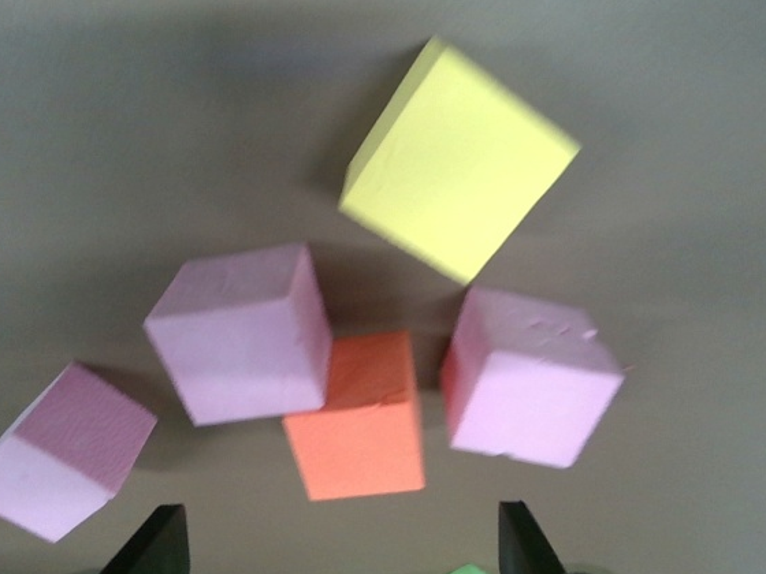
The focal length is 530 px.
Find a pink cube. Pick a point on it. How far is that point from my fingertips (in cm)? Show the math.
Where the fingertips would meet: pixel (344, 509), depth ≈ 16.4 cm
Pink cube: pixel (530, 379), depth ≈ 23.1 cm
Forward = object depth − fingertip depth = 23.1 − 16.4 = 6.7 cm
Right of the fingertips ≈ 7.7 cm
Down from the fingertips ≈ -3.2 cm
Distance = √(forward² + right² + down²) = √(6.7² + 7.7² + (-3.2)²) = 10.7 cm
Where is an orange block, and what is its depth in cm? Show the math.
Location: (356, 447)
Edge pixels: (343, 339), (360, 495)
Size in the image = √((360 − 343)² + (495 − 339)²) = 157 px
Actual size ≈ 8.2 cm
Distance from the camera = focal length × actual size / size in the image = 530 × 8.2 / 157 = 27.7 cm
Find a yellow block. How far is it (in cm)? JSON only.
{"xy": [456, 160], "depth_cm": 18.3}
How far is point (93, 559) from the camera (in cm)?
41.0
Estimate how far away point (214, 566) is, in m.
0.410
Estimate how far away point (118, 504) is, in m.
0.374
